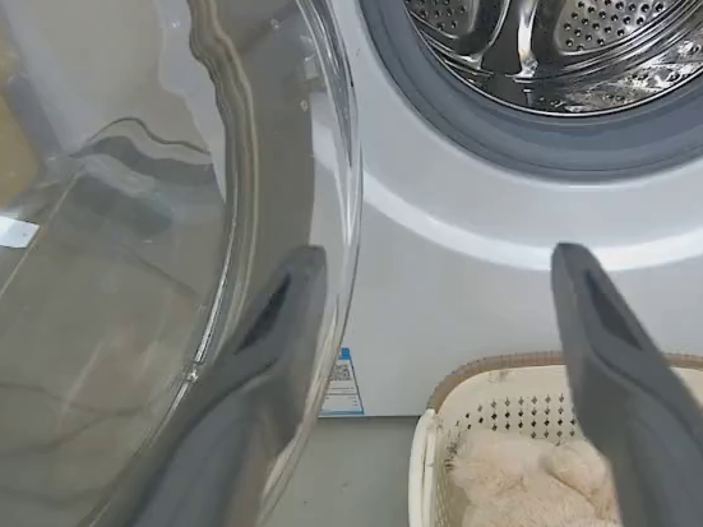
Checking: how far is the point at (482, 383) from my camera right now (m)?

Roughly 0.562 meters from the viewpoint.

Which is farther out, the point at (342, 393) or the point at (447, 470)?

the point at (342, 393)

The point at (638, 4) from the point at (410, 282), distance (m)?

Approximately 0.492 meters.

